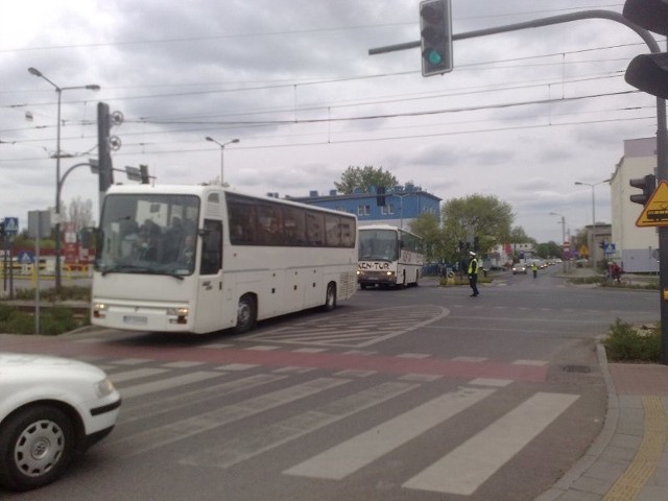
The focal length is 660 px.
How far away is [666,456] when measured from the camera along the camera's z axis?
5727 millimetres

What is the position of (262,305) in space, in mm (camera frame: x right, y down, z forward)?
(-1739, 1333, 16031)

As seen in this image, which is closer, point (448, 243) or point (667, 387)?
point (667, 387)

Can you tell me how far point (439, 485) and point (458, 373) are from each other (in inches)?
209

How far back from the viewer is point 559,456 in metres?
5.89

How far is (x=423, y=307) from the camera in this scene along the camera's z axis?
73.0ft

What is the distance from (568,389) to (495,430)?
266 cm

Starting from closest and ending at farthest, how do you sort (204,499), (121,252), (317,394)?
(204,499), (317,394), (121,252)

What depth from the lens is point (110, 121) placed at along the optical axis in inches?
905

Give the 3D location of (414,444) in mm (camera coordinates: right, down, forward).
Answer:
(768, 1838, 6258)

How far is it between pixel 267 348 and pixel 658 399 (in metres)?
7.25

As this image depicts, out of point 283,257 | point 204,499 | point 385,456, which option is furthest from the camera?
point 283,257

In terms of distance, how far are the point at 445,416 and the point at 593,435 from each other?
1556 millimetres

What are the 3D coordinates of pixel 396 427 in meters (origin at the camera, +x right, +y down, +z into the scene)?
(0.65, 1.84, 6.87)

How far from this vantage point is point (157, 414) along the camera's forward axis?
7.33 metres

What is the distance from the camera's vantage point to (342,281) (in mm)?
21734

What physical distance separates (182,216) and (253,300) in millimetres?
3378

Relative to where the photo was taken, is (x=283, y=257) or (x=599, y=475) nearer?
(x=599, y=475)

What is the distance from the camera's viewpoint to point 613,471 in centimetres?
542

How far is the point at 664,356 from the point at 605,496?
6.52 m

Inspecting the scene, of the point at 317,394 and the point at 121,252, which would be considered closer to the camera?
the point at 317,394

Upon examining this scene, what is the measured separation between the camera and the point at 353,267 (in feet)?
74.8

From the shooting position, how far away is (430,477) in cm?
528
